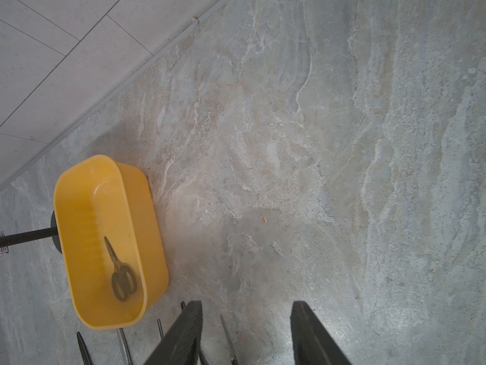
Input: Is the scissors at pixel <124, 283> to the gripper's left or to its right?
[1] left
[2] right
Output: 1
Input: how much left or right till im lined up with the shallow mustard-yellow plastic storage box at pixel <103, 204>
[1] left by 28.4 centimeters
[2] right by 28.4 centimeters
Output: 1
Input: How far to go forward till I'm level with the scissors at pixel <124, 283>?
[1] 12.4 centimeters
[2] 7.3 centimeters
[3] 21.1 centimeters
[4] 4.3 centimeters
Output: 3
